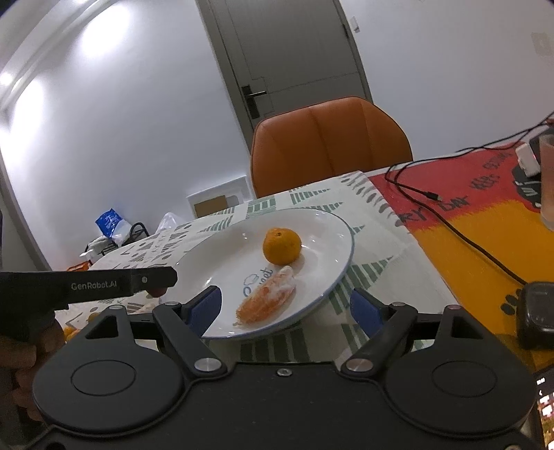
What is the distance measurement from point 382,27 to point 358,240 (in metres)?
1.270

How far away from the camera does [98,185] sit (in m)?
1.702

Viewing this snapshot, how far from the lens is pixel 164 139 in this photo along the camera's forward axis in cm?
159.8

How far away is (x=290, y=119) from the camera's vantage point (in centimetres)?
74.4

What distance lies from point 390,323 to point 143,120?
195.7cm

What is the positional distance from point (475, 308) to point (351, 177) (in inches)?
13.88

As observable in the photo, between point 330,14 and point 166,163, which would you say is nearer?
point 330,14

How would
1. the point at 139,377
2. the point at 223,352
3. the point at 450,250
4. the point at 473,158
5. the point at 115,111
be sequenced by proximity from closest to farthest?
the point at 139,377 → the point at 223,352 → the point at 450,250 → the point at 473,158 → the point at 115,111

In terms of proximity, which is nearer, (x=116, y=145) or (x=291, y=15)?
(x=291, y=15)

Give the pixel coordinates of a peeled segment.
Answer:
(267, 299)

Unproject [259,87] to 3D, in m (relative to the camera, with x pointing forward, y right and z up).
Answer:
(1.484, -0.164, 0.909)

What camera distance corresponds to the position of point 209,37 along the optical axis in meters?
1.311

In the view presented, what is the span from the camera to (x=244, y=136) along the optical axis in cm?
162.0

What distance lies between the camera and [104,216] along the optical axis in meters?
1.656

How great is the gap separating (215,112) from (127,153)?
75.0cm

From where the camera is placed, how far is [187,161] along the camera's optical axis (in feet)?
5.505

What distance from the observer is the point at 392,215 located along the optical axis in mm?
277

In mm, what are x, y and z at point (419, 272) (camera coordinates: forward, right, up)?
(195, 113, -37)
